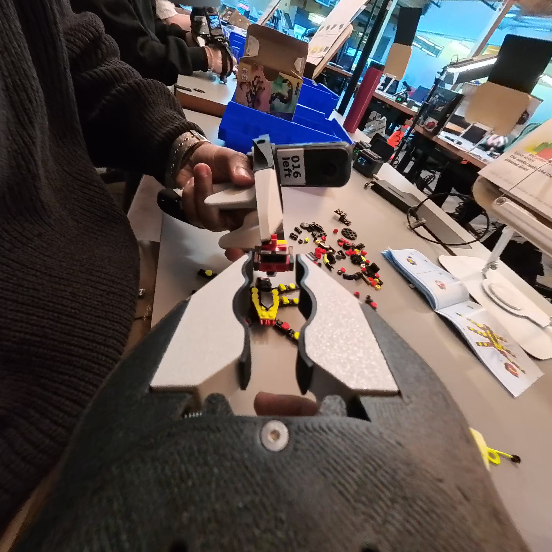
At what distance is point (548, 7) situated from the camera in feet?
14.34

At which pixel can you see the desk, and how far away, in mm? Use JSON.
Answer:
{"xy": [423, 331], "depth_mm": 327}

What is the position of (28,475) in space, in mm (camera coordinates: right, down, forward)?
(-145, 117, 136)

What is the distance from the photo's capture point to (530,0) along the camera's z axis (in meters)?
4.40

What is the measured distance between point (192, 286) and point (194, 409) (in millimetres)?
218

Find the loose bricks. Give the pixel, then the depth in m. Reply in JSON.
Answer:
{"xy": [343, 254], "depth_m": 0.390}

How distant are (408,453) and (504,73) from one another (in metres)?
2.32

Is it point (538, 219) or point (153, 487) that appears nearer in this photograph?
point (153, 487)

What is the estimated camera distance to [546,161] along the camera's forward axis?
13.70 inches

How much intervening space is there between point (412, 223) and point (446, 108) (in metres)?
1.87

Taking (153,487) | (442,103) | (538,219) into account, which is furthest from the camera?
(442,103)

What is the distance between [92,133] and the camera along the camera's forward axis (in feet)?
0.93

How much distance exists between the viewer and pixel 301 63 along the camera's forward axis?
0.52m

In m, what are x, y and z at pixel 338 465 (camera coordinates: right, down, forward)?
(0.012, 0.037, 0.045)

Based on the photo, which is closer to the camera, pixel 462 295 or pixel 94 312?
pixel 94 312

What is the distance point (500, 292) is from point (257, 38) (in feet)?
2.34

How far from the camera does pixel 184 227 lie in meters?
0.33

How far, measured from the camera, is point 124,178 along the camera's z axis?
1261 mm

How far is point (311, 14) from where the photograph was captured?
4829 millimetres
